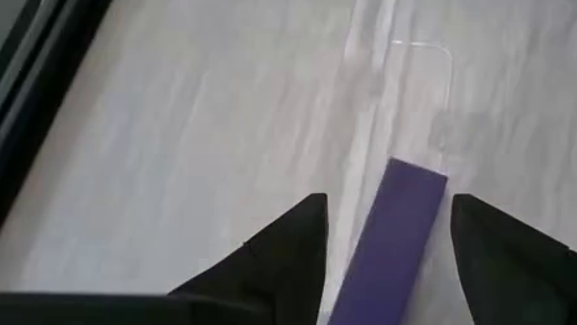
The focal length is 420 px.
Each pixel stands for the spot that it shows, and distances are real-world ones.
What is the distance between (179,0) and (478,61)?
18.0cm

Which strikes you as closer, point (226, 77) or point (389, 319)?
point (389, 319)

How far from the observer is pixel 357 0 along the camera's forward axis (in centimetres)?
22.8

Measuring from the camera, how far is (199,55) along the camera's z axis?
0.244 m

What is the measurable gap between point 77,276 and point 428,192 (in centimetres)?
17.1

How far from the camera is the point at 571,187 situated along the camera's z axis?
16.7 cm

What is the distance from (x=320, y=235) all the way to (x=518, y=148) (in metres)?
0.131

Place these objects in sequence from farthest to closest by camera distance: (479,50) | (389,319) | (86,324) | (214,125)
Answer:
(214,125)
(479,50)
(389,319)
(86,324)

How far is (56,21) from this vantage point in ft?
0.856

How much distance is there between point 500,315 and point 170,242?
0.166 metres

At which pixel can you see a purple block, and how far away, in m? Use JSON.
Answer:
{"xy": [387, 244], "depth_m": 0.168}

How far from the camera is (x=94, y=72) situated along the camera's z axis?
0.853 ft

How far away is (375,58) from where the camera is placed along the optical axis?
21.3cm

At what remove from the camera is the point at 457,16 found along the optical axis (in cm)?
20.8

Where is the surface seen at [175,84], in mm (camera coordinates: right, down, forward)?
(-62, -44, 242)

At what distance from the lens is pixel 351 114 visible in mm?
207

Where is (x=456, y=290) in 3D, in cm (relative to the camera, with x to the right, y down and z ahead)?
(6.9, 5.2, 16.8)

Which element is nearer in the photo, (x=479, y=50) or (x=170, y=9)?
(x=479, y=50)
